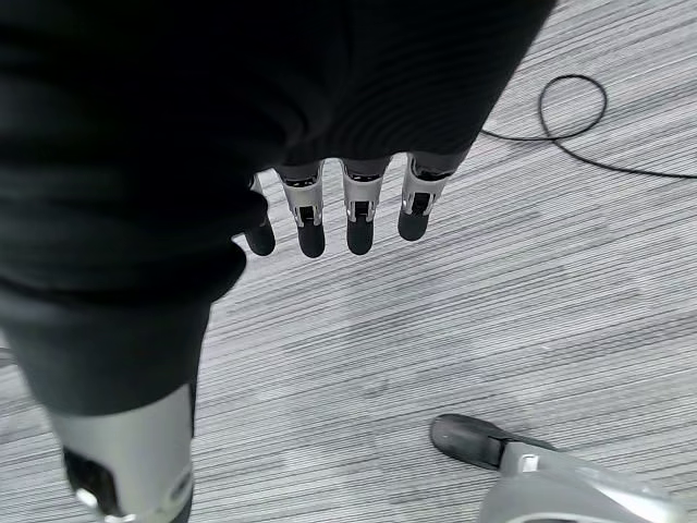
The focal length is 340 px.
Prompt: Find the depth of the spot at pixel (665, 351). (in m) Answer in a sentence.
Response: From the viewpoint of this photo, the spot at pixel (665, 351) is 0.52 m away.

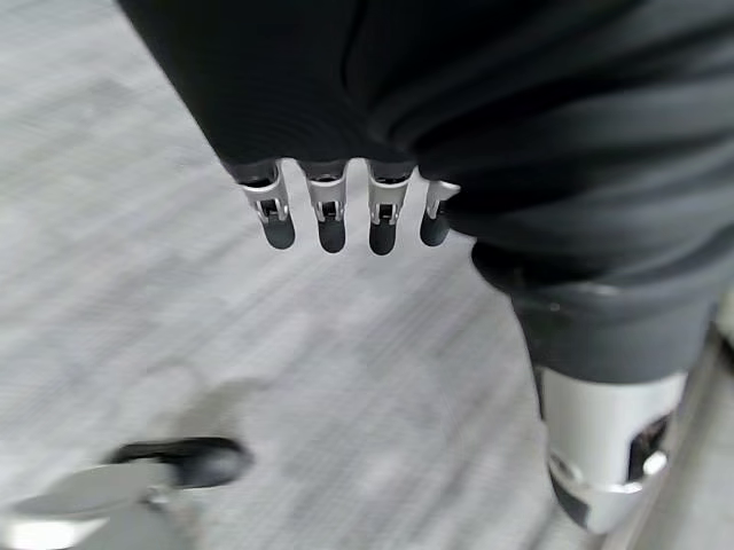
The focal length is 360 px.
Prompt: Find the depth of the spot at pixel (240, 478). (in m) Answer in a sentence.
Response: From the viewpoint of this photo, the spot at pixel (240, 478) is 0.55 m away.

